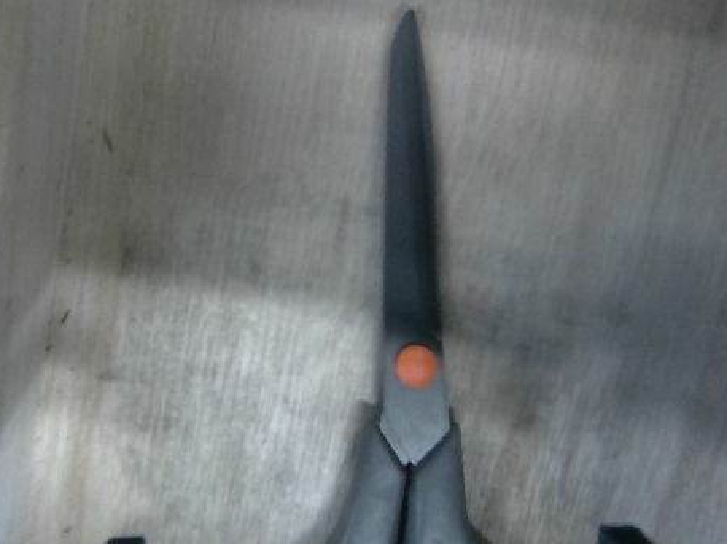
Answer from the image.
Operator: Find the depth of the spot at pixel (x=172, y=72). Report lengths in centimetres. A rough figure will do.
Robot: 16 centimetres
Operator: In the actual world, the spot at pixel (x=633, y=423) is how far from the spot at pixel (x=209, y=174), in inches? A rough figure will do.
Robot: 5 inches
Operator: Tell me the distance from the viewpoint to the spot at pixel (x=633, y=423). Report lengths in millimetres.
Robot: 188 millimetres
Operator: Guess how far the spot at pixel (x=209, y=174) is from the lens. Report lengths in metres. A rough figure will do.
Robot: 0.17 metres
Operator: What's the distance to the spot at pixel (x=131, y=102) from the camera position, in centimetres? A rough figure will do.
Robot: 16 centimetres
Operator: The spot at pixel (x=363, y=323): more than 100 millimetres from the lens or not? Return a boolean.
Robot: true
